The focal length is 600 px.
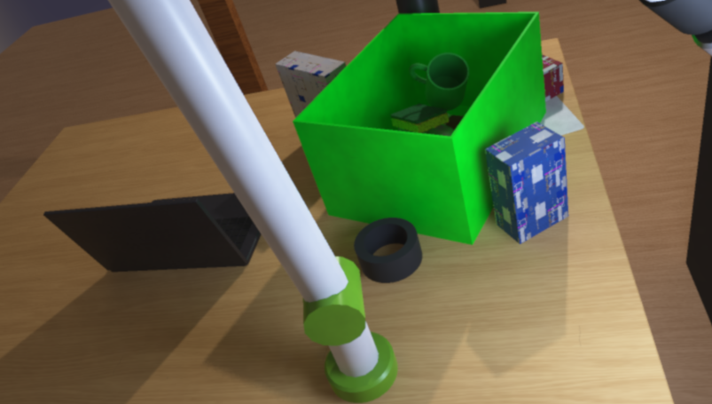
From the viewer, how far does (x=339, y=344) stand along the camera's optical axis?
760 millimetres

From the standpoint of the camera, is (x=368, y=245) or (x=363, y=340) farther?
(x=368, y=245)

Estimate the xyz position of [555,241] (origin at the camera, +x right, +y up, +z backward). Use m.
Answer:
(0.322, -0.063, -0.966)

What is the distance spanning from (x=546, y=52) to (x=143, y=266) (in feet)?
3.353

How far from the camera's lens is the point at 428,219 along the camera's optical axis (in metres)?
1.020

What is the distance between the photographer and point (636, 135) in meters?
2.439

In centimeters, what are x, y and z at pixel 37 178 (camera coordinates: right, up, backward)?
(-85.4, 6.4, -160.8)

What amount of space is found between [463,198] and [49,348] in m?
0.784

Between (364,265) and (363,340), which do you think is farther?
(364,265)

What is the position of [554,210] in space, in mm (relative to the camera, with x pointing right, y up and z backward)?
(323, -14, -976)

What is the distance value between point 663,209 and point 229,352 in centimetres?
172.7

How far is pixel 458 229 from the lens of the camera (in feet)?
3.272

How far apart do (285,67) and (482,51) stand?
0.407 metres

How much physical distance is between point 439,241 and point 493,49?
0.428 meters

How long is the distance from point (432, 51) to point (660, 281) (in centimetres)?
114.8

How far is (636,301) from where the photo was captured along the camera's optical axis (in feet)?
2.764

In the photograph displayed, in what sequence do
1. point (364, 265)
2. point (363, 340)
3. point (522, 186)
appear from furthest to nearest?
point (364, 265) → point (522, 186) → point (363, 340)

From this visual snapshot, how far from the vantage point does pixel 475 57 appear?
4.043 ft

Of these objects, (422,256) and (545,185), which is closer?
(545,185)

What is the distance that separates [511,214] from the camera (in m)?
0.955

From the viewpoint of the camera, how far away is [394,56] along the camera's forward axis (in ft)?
4.166

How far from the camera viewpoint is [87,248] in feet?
3.727

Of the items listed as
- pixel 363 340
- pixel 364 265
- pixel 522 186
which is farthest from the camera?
pixel 364 265
